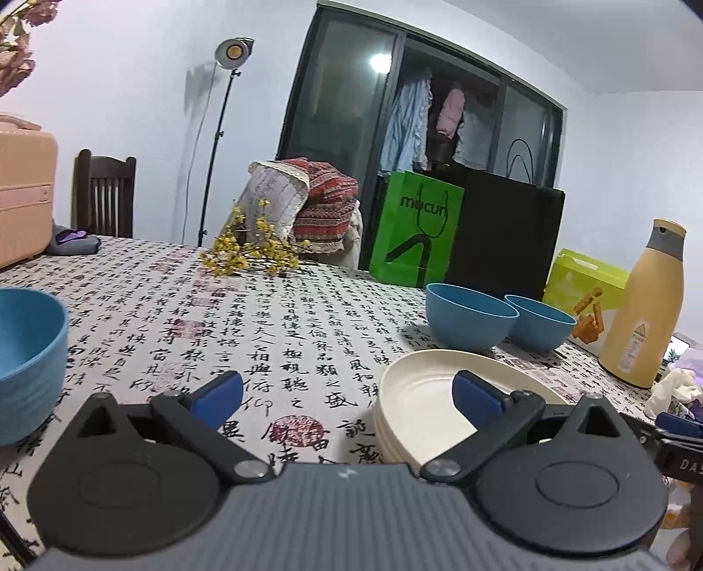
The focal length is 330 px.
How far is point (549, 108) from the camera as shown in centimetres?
226.5

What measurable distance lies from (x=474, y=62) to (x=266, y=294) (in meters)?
2.69

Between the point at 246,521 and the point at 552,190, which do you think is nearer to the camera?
the point at 246,521

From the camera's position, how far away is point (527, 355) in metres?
0.48

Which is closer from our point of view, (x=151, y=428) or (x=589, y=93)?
(x=151, y=428)

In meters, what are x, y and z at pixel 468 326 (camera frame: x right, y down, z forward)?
(0.159, 0.045, 0.416)

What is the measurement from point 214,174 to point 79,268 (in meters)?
1.45

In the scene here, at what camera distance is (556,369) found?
1.468 feet

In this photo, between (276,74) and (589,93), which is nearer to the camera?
(276,74)

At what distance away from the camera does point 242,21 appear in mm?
1482

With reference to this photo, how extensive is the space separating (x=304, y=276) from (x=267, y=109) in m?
1.58

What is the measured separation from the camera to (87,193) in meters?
0.71

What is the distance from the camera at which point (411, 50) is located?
209.4 cm

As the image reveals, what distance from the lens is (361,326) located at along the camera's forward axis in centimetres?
47.5

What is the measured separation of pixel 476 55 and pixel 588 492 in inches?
112.70

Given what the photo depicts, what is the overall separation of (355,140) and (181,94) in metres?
1.20

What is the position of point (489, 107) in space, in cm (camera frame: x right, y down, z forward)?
(138.2, -181.4, 264.5)

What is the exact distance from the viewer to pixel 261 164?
4.177ft

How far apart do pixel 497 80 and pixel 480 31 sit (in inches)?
18.58

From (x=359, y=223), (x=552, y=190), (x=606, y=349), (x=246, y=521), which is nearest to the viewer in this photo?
(x=246, y=521)

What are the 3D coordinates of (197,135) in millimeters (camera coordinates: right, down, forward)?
(-862, -895, 1583)

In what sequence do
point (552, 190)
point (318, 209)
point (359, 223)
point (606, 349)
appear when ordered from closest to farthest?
point (606, 349), point (552, 190), point (318, 209), point (359, 223)

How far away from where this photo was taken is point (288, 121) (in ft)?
6.29
